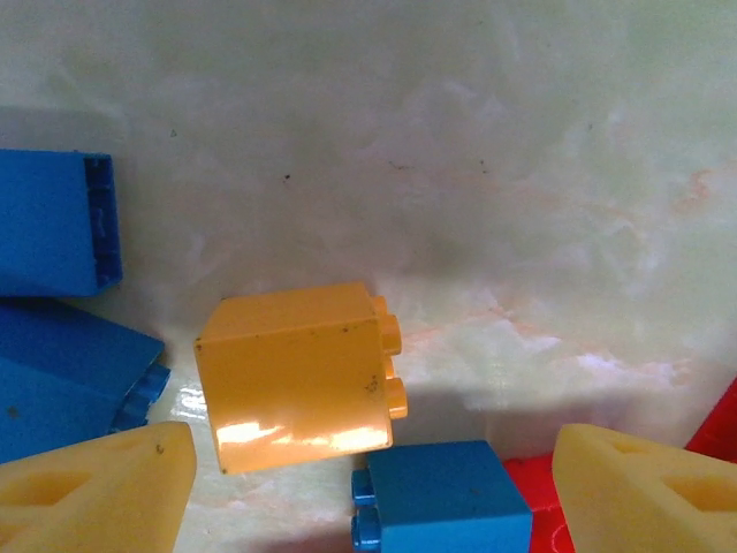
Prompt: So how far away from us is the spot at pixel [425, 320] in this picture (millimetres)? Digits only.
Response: 130

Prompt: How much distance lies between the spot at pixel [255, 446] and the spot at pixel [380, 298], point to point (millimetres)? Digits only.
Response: 48

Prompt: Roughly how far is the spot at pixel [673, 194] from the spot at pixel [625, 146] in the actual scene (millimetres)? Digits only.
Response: 21

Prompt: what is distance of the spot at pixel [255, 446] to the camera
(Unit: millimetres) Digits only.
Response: 97

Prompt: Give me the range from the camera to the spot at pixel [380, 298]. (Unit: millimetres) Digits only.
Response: 122

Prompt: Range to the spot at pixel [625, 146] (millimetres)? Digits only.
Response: 125

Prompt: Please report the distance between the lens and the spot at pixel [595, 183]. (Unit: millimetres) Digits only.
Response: 127

